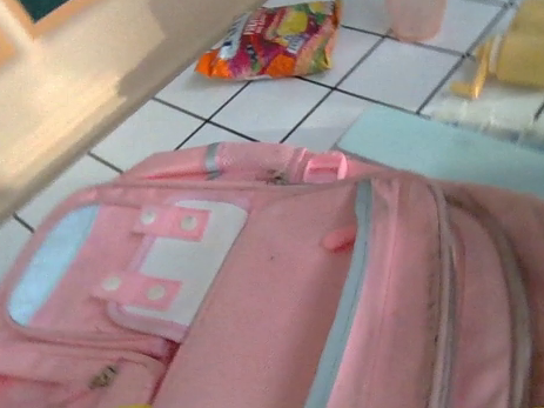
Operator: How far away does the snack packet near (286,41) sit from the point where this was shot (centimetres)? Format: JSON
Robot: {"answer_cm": 49.7}
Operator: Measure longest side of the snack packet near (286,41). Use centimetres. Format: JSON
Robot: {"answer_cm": 14.5}
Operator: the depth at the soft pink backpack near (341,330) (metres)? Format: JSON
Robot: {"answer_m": 0.216}
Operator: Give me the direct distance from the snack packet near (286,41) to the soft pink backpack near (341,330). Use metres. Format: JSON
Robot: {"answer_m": 0.393}
